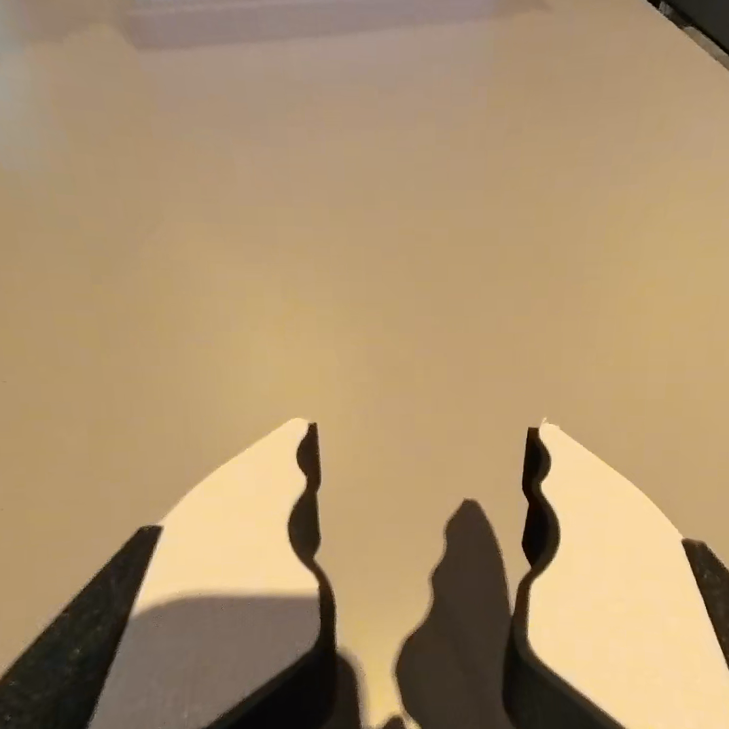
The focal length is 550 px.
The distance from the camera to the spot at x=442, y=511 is 19.0 cm.
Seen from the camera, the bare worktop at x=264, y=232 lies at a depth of 28.7 cm.
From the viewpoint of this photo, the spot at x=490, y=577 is 17.4 cm away.
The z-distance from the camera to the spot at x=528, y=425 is 21.4 cm.
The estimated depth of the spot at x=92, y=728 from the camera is 5.8 cm.
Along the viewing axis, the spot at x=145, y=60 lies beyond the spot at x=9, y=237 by 10.0 cm.
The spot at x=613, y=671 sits 5.9 cm from the camera.
